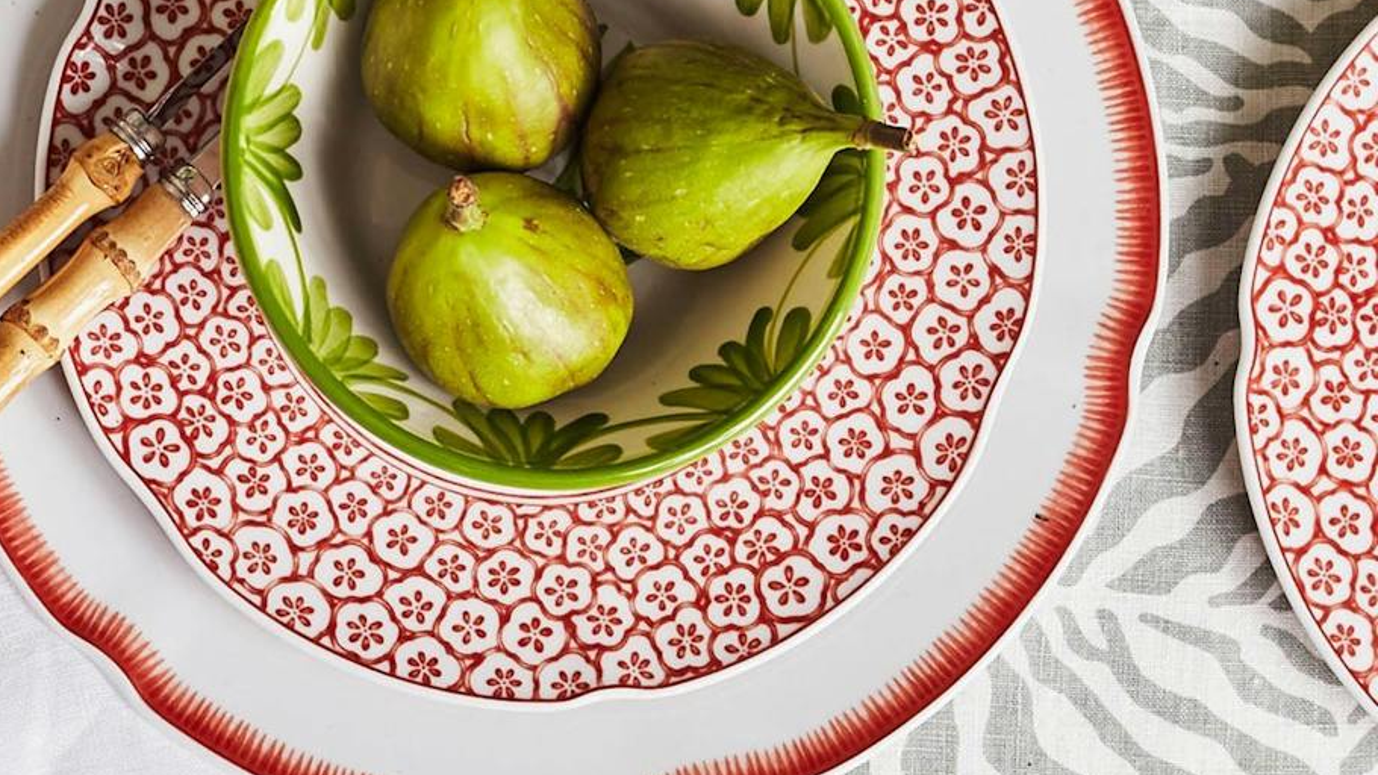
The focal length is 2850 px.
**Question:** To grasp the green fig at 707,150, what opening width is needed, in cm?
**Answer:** 4.7

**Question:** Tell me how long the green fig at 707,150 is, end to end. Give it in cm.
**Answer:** 6.8

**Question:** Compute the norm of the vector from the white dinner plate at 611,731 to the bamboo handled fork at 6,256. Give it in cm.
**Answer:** 17.4

